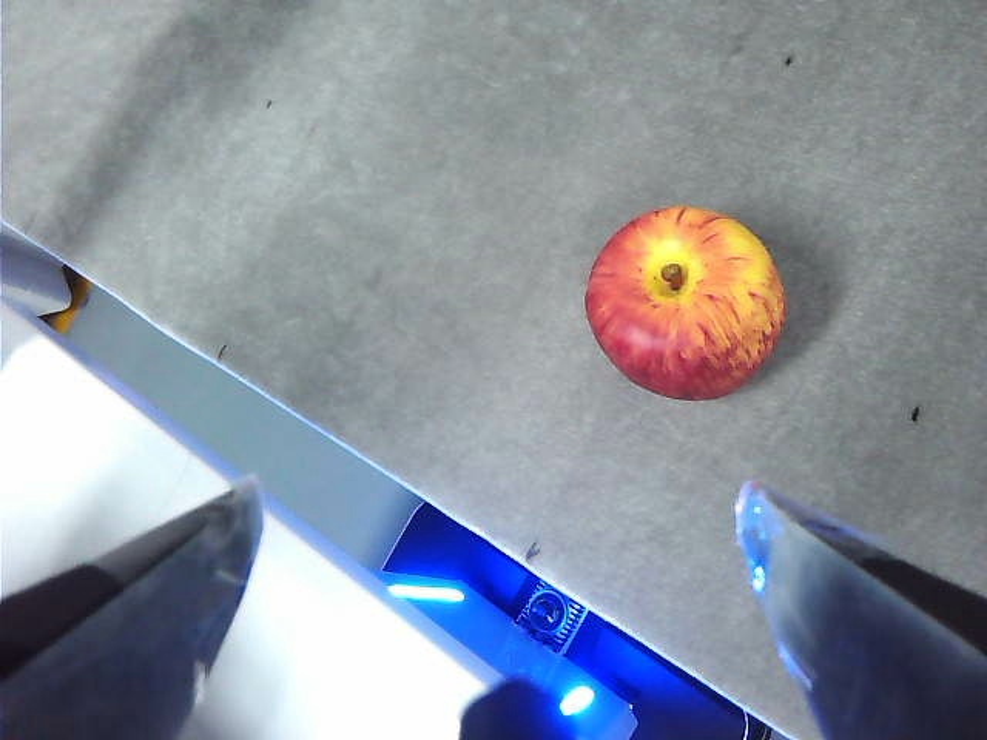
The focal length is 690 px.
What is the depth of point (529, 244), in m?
0.346
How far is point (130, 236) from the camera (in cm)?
46.1
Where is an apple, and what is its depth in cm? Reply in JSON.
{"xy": [687, 302], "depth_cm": 24.5}
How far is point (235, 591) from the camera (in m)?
0.098
